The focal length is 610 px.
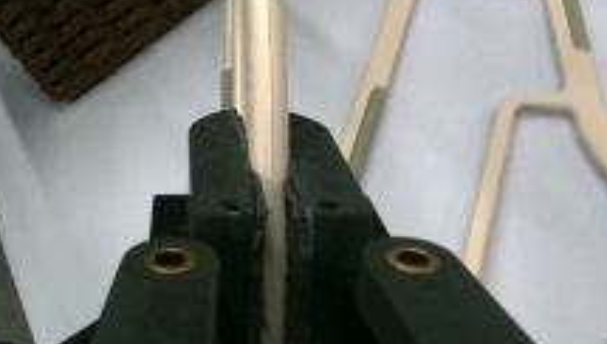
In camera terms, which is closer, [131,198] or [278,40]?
[278,40]

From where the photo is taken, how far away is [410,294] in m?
0.07

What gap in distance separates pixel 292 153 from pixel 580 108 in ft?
0.59

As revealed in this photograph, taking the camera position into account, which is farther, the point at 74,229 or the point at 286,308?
the point at 74,229

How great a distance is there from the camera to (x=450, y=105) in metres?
0.27

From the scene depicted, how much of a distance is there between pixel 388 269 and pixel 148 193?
0.23 meters

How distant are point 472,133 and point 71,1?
0.20 metres

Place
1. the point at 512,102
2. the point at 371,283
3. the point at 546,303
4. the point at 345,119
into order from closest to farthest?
the point at 371,283 < the point at 546,303 < the point at 512,102 < the point at 345,119

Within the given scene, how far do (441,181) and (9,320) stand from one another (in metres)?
1.15

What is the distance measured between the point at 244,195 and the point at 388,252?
2.0 cm

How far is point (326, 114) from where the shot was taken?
0.28m

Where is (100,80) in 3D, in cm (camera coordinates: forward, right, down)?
(34.5, -11.9, -5.4)

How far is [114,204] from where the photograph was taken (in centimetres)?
29.0

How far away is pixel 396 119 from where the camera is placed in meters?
0.27

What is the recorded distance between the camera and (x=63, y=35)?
1.013 feet

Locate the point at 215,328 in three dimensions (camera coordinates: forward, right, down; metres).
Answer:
(0.066, -0.009, 0.017)

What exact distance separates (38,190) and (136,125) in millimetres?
64

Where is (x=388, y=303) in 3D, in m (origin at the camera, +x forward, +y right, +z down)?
(0.070, 0.009, 0.014)

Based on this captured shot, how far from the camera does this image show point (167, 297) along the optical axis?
0.07m

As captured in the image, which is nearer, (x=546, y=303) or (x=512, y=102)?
(x=546, y=303)

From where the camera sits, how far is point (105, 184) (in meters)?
0.30

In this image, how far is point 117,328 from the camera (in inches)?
2.38

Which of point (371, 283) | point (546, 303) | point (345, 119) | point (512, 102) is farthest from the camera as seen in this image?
point (345, 119)
